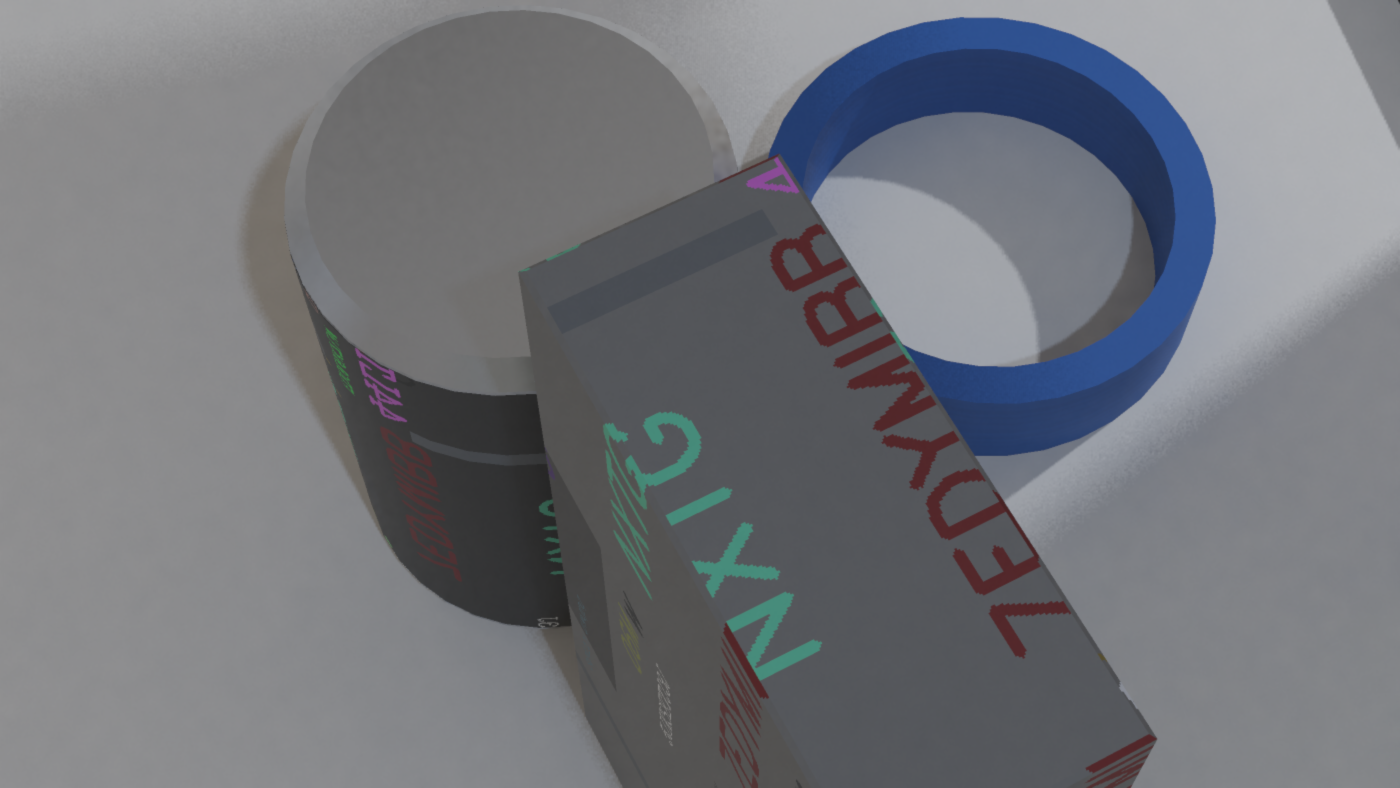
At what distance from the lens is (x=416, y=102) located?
0.38 m

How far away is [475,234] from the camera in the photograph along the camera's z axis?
0.36m

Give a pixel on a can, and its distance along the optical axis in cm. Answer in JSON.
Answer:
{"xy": [442, 250], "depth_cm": 36.3}

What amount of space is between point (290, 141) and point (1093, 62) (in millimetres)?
175

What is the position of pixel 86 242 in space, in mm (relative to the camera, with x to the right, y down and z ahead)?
(-132, -33, 492)

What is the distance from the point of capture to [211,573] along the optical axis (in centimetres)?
45.7

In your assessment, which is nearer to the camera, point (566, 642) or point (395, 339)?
point (395, 339)

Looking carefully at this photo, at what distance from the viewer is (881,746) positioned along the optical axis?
259 millimetres

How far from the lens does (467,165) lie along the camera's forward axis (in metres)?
0.37

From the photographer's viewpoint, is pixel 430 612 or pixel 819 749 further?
pixel 430 612

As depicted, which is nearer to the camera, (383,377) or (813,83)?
(383,377)

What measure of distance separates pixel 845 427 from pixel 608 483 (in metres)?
0.04

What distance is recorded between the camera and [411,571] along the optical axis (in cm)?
45.0

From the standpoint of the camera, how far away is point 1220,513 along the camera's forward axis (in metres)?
0.46

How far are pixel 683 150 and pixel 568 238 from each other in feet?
0.08

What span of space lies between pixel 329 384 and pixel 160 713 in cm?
7.7

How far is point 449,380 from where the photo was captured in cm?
35.6

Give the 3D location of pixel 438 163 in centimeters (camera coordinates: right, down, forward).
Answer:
(-4.2, -3.7, 37.0)
